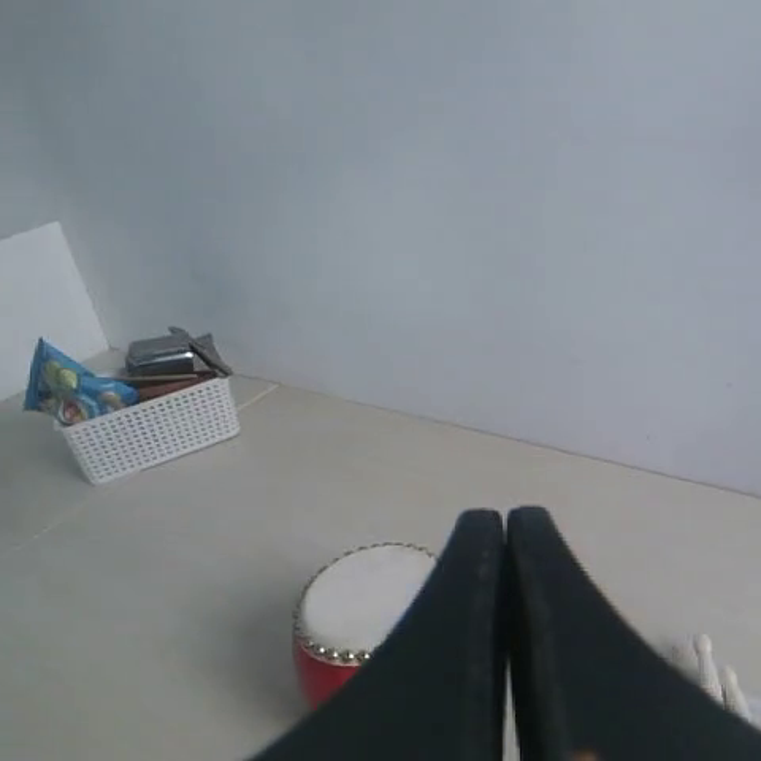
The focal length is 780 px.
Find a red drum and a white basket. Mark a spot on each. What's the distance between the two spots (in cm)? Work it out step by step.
Red drum: at (349, 623), depth ≈ 57.7 cm
White basket: at (148, 419), depth ≈ 103.3 cm
Difference in the image plane ≈ 36.3 cm
Depth difference = 103.3 - 57.7 = 45.6 cm
Straight-line distance = sqrt(difference in the image plane^2 + depth difference^2) = sqrt(36.3^2 + 45.6^2) = 58.3 cm
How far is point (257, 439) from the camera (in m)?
1.082
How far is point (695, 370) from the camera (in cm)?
77.7
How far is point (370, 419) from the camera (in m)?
1.089
